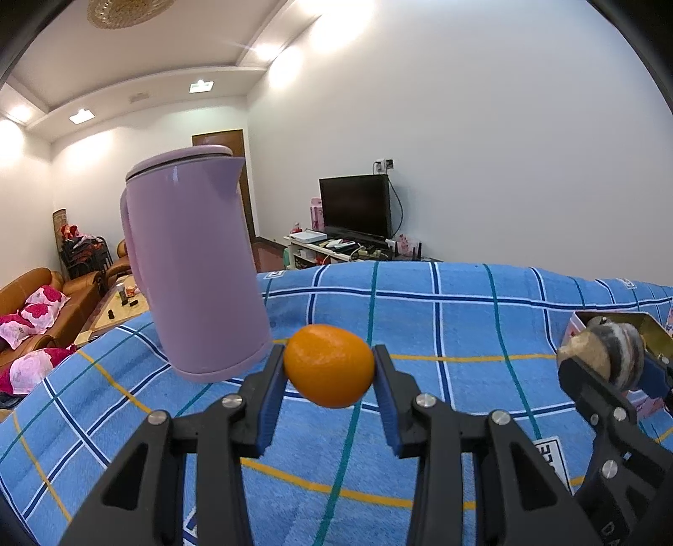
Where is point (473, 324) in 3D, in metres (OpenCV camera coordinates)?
(0.169, 0.043, 0.267)

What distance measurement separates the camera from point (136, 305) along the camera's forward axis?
4.117 ft

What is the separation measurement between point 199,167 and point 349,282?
0.738ft

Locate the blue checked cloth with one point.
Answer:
(442, 328)

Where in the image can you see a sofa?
[75, 314]

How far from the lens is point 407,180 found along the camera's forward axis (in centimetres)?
156.5

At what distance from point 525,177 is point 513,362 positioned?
1219 millimetres

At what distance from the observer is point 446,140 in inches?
47.92

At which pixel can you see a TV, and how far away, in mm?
(356,206), 1861 mm

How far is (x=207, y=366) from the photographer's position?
23.4 cm

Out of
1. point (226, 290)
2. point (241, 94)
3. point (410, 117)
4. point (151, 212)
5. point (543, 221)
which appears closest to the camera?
point (151, 212)

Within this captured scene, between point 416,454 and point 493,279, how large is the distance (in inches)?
11.68

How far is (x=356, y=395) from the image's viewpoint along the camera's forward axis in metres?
0.096

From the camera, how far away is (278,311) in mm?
346

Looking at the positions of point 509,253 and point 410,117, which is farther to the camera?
point 410,117

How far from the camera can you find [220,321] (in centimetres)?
23.2

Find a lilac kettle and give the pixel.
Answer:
[196,261]

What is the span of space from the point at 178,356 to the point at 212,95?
4712 millimetres

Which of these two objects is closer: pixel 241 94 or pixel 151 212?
pixel 151 212

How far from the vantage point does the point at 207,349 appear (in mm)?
230

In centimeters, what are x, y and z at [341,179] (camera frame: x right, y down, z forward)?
(9.4, -84.7, 189.4)
